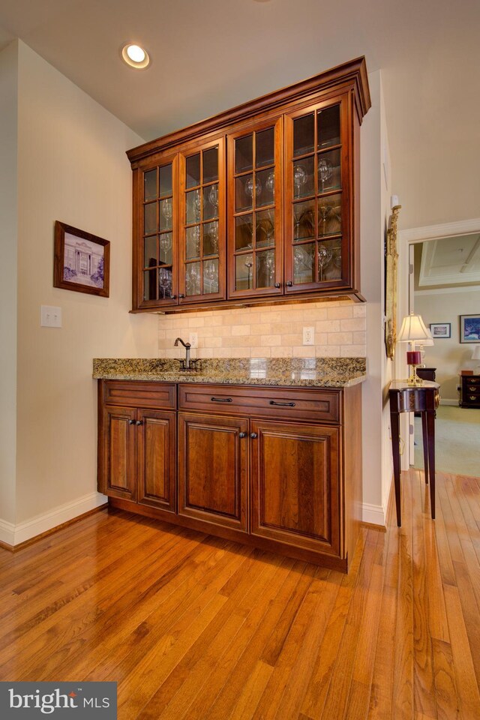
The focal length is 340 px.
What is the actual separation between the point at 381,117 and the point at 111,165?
1893 millimetres

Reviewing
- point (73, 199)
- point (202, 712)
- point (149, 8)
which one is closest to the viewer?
point (202, 712)

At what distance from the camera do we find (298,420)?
166 cm

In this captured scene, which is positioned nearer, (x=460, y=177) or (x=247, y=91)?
(x=247, y=91)

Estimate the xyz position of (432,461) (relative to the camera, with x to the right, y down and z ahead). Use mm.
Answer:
(1289, 681, 2287)

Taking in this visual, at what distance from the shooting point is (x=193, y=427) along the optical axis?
196 centimetres

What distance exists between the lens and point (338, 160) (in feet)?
6.38

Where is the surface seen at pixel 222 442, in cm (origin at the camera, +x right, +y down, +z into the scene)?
(-10, 45, 187)

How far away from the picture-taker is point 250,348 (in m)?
2.52

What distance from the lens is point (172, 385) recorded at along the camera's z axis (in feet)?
6.67

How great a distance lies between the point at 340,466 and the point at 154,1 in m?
2.48

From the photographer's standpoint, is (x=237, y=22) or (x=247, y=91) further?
(x=247, y=91)

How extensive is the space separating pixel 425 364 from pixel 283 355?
6.89 metres

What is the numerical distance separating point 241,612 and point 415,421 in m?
6.11

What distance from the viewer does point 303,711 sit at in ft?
3.30

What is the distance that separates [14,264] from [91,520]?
1637 millimetres

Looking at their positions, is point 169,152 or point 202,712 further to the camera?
point 169,152

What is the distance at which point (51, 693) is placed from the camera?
1058 millimetres

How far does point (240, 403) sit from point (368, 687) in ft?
3.82

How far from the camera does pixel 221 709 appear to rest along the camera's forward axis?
101cm

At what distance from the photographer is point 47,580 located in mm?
1613

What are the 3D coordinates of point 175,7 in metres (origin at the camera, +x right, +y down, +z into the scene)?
(-0.33, -1.81, 1.76)

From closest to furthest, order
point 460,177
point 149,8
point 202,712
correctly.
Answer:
point 202,712 → point 149,8 → point 460,177
